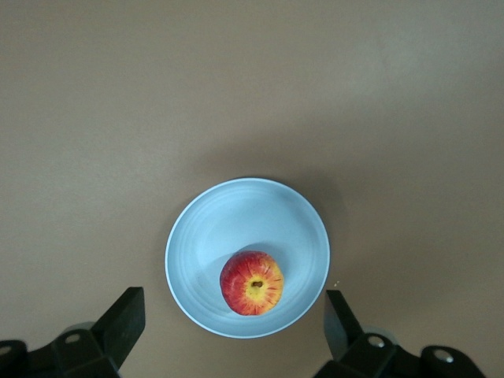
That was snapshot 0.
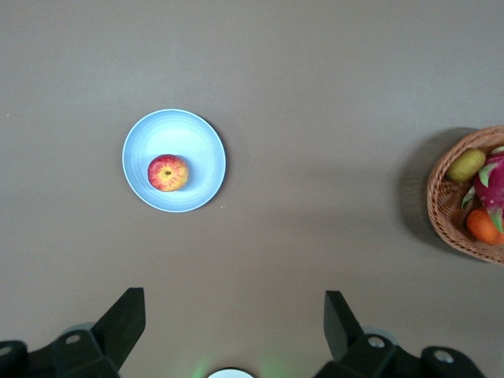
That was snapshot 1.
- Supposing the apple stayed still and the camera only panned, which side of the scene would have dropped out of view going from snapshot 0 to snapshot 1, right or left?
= left
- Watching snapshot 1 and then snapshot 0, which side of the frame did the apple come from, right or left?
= left
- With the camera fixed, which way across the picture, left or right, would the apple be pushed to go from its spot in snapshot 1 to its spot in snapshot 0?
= right
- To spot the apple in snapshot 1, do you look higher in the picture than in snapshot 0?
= yes
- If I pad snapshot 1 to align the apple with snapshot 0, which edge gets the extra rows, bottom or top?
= top
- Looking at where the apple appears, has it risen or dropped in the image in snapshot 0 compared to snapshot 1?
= dropped
